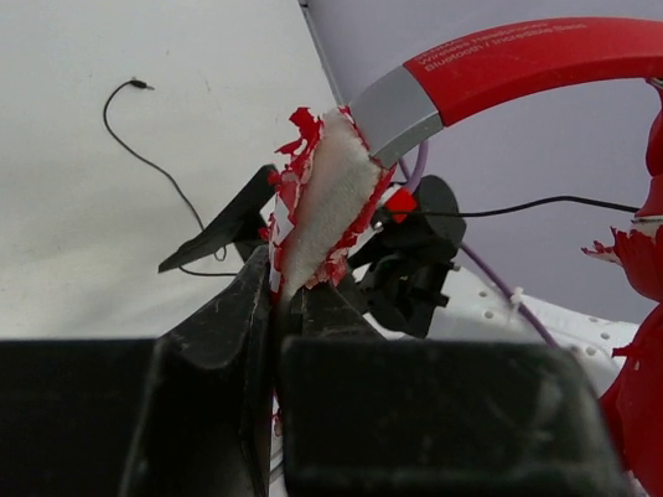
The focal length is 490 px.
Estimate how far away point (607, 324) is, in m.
0.430
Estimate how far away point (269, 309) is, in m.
0.101
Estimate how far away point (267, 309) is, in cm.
10.0
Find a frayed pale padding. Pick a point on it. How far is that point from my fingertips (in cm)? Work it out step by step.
Where the fingertips would meet: pixel (290, 259), depth ≈ 14.9 cm
Frayed pale padding: pixel (343, 181), depth ≈ 9.4 cm
Ahead = object depth - fingertip depth = 9.4 - 14.9 = -5.5 cm
Right of the fingertips ≈ 1.2 cm
Down from the fingertips ≈ -2.1 cm
Straight-line distance = √(ahead² + right² + down²) = √((-5.5)² + 1.2² + (-2.1)²) = 6.0 cm
